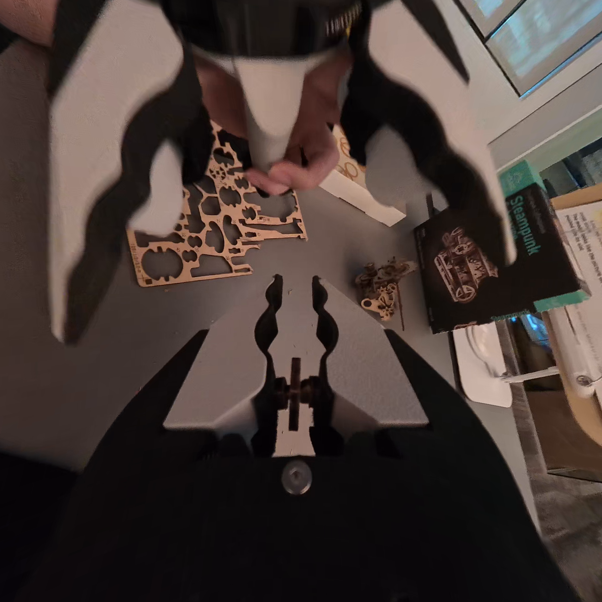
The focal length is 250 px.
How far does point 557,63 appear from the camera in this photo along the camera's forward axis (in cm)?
221.7

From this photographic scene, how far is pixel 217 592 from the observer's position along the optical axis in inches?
1.48

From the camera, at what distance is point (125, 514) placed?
0.149ft

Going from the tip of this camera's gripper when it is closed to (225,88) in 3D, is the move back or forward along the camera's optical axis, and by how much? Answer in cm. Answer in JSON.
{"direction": "back", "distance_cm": 3.7}

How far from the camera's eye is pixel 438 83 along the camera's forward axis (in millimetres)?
88

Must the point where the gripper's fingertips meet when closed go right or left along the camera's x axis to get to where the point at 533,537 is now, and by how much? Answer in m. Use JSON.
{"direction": "right", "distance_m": 0.044}

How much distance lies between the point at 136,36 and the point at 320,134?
0.289 feet

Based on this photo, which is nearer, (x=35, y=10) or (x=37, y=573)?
(x=37, y=573)

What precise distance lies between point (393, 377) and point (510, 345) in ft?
9.661

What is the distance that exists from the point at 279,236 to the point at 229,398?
0.236 metres

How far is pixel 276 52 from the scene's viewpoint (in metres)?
0.091

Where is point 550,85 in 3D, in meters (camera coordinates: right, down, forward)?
(2.270, -1.959, 2.295)

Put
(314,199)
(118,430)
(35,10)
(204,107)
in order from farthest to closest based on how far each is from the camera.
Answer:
(314,199)
(35,10)
(204,107)
(118,430)

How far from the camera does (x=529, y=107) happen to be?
2.462 m

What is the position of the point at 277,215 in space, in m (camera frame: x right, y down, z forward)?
(-0.028, -0.101, 0.298)

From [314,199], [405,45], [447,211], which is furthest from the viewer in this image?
[447,211]

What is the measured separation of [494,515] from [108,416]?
20.4cm

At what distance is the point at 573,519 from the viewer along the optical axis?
195.9 centimetres

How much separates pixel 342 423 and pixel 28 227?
24.0cm

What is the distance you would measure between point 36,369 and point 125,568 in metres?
0.177

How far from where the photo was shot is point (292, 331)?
26.2 cm

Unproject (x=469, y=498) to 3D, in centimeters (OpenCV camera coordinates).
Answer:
(3.4, 3.9, 5.0)

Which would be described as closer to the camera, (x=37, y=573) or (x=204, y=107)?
(x=37, y=573)

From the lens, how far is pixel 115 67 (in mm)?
72

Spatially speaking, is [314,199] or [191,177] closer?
[191,177]

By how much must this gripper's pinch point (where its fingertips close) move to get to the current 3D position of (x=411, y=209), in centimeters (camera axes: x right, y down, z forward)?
(21.6, -16.4, 33.6)

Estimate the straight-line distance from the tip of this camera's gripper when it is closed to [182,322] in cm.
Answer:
11.5
